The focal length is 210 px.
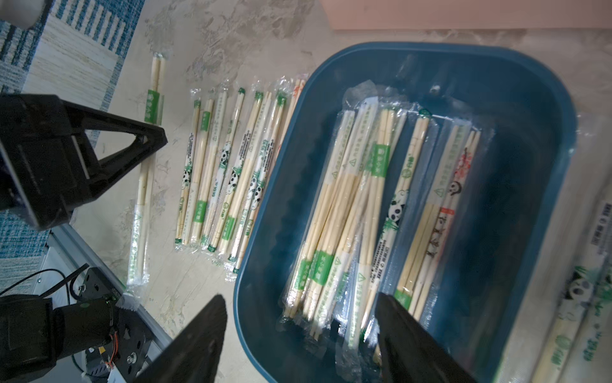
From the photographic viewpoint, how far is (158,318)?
0.31 metres

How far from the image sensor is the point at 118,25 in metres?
0.48

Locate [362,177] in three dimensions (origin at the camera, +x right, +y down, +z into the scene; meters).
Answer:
(0.057, -0.011, 0.202)

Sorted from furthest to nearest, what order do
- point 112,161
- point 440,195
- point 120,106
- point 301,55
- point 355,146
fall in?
point 120,106 → point 301,55 → point 355,146 → point 440,195 → point 112,161

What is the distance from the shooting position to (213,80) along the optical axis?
12.95 inches

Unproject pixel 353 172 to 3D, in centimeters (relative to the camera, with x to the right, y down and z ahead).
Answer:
(4.9, -1.5, 20.5)

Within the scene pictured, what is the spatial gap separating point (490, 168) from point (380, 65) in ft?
0.38

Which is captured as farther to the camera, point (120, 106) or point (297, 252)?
point (120, 106)

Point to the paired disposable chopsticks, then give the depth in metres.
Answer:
[361,166], 0.203 metres

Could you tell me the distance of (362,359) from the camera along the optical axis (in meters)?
0.18

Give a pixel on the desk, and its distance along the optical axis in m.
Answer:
[232, 49], 0.320 m

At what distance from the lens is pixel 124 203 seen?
385 millimetres

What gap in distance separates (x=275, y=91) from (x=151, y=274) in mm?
310

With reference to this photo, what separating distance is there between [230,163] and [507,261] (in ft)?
0.93

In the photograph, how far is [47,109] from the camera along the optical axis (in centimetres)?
12.2

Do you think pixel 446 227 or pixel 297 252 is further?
pixel 297 252

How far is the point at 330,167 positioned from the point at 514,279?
0.479 feet

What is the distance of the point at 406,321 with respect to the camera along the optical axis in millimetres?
78

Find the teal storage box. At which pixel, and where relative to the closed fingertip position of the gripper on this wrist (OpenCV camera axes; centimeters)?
[530, 166], offset (13.2, -6.3, 2.9)

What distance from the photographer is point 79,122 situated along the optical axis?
0.436 feet
